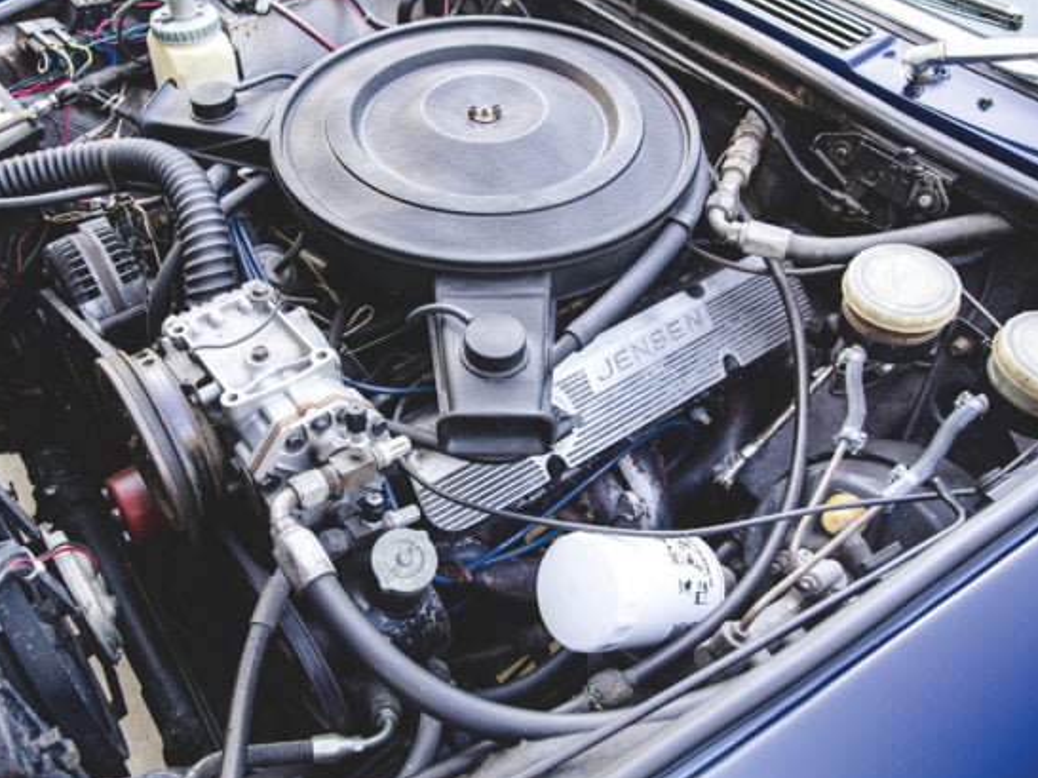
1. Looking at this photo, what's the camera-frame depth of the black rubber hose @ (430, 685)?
approx. 80.7 centimeters
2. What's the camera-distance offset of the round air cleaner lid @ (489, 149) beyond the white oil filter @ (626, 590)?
approx. 17.3 centimeters
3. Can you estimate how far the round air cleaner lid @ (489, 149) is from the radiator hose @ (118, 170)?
approx. 37.8 centimeters
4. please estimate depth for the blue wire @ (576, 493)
approx. 107.2 centimeters
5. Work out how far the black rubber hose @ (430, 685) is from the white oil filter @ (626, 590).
approx. 18.9 centimeters
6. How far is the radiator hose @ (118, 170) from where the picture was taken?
approx. 114.9 centimeters
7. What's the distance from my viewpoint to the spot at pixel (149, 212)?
approx. 119.8 centimeters
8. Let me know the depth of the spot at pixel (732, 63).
approx. 120.7 centimeters
